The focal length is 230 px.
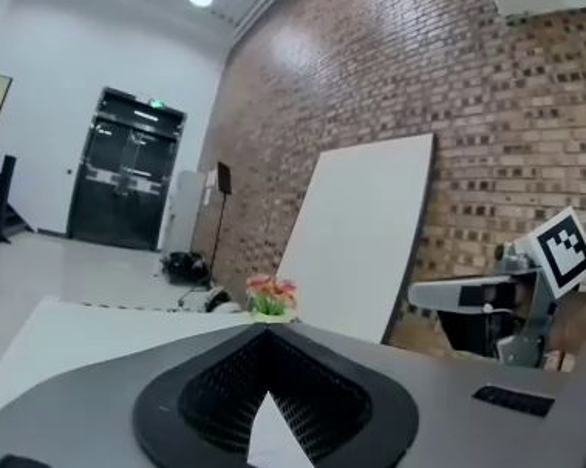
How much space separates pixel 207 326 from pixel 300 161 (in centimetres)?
178.4

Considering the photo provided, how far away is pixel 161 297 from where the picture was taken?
2.587m

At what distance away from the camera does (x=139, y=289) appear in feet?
8.504

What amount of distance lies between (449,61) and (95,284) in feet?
12.876

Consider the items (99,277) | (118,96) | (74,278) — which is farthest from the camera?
(118,96)

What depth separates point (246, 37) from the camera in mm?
4067

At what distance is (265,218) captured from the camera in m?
2.461

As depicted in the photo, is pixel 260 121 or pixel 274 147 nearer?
pixel 274 147

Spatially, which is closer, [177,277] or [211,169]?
[177,277]

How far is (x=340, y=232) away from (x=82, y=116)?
17.493ft

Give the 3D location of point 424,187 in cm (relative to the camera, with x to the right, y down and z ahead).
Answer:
(67.8, -22.5, 112.8)

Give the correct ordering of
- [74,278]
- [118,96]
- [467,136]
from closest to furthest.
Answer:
[467,136] < [74,278] < [118,96]

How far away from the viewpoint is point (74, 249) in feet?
10.245

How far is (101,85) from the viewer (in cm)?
330.2

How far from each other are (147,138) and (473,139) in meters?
5.468

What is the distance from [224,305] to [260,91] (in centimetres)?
292.1

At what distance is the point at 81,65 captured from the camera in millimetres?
2896

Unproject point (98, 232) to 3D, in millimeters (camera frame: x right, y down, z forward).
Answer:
(-4044, 52, 3941)

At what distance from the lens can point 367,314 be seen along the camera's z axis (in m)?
1.127

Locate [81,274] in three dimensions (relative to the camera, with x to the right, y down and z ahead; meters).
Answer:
(-2.735, 0.601, 2.356)

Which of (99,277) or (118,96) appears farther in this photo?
(118,96)

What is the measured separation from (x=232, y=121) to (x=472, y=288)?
166.45 inches

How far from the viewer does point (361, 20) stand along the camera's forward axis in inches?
65.92
